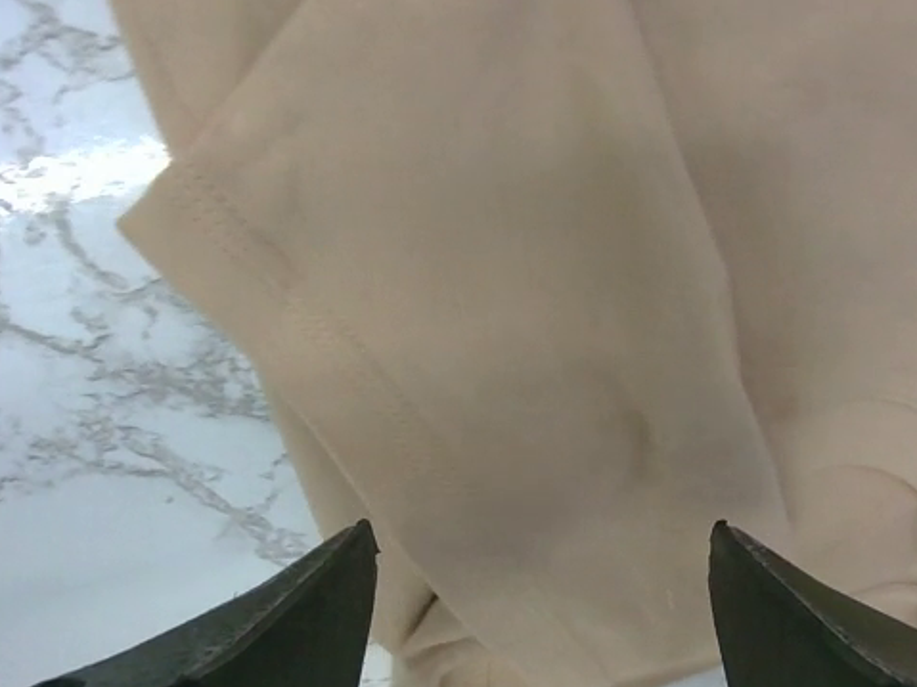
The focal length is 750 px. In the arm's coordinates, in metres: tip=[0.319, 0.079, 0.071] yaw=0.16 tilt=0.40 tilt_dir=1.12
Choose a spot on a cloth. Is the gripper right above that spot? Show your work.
Cloth: pixel (588, 272)
Going straight down, the gripper lands at: (496, 433)
Error right in the picture ~ 0.023 m
Error up in the picture ~ 0.039 m
Picture right, in the arm's axes = (cos(yaw), sin(yaw)) = (cos(0.16), sin(0.16)) = (0.987, 0.159)
Picture up, in the arm's axes = (-sin(yaw), cos(yaw)) = (-0.159, 0.987)
Move = error right * picture right + error up * picture up = 0.023 * (0.987, 0.159) + 0.039 * (-0.159, 0.987) = (0.017, 0.042) m
Target = tip + move = (0.319, 0.079) + (0.017, 0.042) = (0.336, 0.121) m
Distance to move = sqrt(0.017**2 + 0.042**2) = 0.045 m
Lined up (within 0.02 m)? 0.045 >= 0.02, so no
